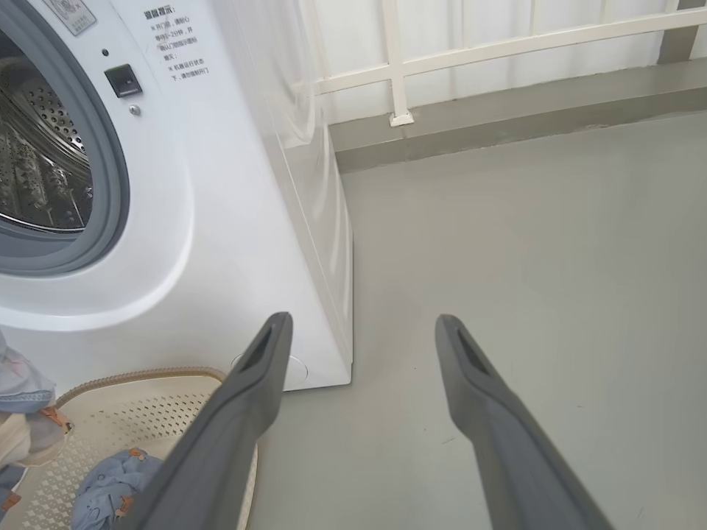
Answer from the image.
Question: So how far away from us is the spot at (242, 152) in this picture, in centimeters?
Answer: 29.4 centimeters

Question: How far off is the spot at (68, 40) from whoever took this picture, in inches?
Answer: 10.0 inches

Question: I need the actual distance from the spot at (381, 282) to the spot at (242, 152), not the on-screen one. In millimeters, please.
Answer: 444 millimeters

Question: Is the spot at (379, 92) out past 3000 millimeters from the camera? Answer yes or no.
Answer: no

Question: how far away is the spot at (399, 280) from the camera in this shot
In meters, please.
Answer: 0.689 meters

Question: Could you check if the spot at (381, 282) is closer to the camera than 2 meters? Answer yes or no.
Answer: yes

